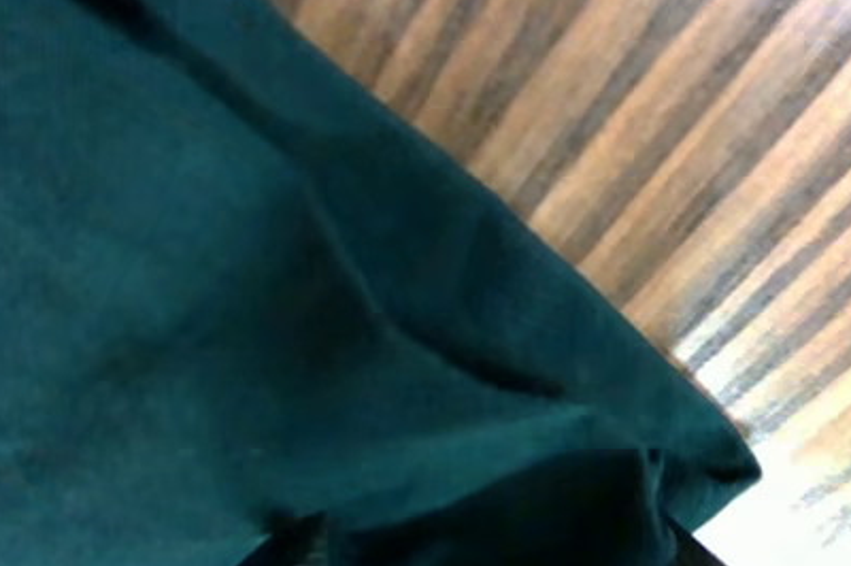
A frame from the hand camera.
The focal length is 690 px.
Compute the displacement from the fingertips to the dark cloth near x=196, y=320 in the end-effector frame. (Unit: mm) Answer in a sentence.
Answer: Seen from the gripper's frame, the fingertips reach the dark cloth by moving 31 mm left, 37 mm up and 6 mm back.
